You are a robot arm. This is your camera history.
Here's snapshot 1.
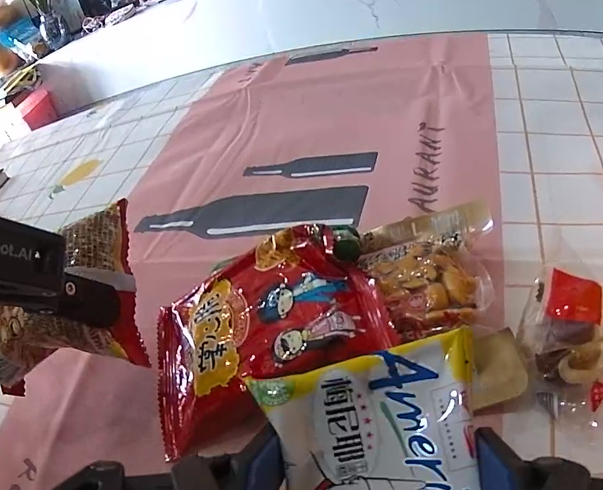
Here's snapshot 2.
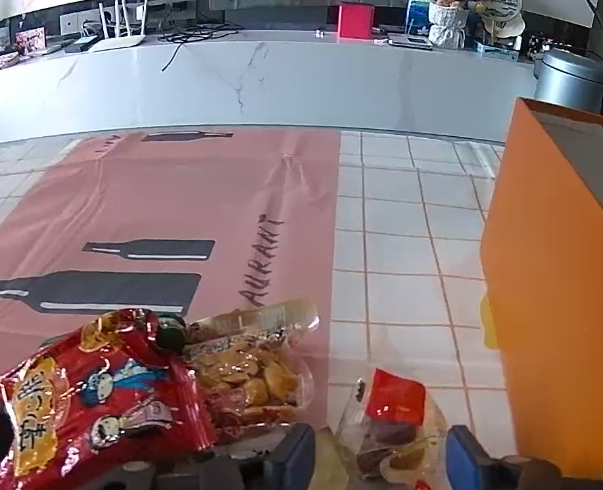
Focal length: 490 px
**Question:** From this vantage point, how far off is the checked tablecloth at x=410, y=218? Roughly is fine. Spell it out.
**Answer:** thirty-eight centimetres

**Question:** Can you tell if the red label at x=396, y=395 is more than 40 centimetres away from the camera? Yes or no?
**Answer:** no

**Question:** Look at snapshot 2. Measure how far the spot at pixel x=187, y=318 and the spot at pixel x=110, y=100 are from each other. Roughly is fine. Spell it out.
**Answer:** one hundred sixty-two centimetres

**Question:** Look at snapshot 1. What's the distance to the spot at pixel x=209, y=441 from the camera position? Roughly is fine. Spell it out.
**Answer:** twenty-two centimetres

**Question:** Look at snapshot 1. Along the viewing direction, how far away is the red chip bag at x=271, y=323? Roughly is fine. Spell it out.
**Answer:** twenty-one centimetres

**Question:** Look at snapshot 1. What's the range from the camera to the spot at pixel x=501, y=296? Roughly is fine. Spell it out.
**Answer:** twenty-three centimetres

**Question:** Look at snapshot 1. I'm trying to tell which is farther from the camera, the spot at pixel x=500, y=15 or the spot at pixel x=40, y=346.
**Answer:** the spot at pixel x=500, y=15

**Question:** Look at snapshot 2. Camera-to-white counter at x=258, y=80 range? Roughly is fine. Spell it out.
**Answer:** one hundred sixty-three centimetres

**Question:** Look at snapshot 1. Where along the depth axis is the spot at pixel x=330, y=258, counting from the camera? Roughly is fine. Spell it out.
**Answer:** twenty-three centimetres

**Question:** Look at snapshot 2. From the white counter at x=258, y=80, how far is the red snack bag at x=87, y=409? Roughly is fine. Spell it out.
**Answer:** one hundred fifty-seven centimetres

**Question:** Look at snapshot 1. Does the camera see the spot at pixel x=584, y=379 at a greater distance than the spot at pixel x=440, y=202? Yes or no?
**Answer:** no

